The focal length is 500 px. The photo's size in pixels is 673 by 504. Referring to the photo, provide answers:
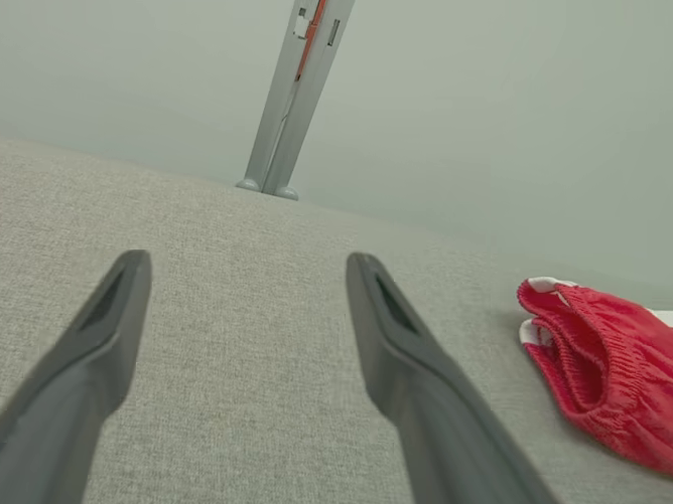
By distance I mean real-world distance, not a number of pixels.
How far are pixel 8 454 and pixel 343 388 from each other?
0.719 feet

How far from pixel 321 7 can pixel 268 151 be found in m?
0.214

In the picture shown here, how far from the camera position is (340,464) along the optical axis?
226 millimetres

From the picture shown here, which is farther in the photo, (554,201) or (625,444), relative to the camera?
(554,201)

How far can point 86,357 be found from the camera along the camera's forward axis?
7.1 cm

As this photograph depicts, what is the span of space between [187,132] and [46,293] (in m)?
0.516

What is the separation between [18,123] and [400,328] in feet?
2.445

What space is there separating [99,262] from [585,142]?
0.833m

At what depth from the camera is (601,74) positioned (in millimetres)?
822

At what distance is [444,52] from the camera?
74.1 centimetres

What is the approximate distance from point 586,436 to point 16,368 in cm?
30.6

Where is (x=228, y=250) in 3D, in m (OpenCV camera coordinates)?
(-0.074, -0.001, 0.331)

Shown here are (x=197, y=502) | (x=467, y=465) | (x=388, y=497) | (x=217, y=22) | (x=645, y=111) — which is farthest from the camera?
(x=645, y=111)

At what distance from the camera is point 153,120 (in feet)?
2.238

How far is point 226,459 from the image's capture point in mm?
205

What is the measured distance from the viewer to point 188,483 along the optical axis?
0.190 m

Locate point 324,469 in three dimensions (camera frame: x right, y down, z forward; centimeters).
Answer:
(-0.5, 9.6, 22.1)

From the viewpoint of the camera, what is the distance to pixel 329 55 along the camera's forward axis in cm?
70.1

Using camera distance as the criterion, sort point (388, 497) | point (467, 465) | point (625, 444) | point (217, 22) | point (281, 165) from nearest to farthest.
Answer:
point (467, 465), point (388, 497), point (625, 444), point (217, 22), point (281, 165)

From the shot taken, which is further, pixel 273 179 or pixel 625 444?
pixel 273 179

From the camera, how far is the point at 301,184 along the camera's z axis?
80.4 cm

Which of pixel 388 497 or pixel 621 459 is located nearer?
pixel 388 497

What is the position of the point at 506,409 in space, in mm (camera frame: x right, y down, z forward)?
(93, 89, 301)
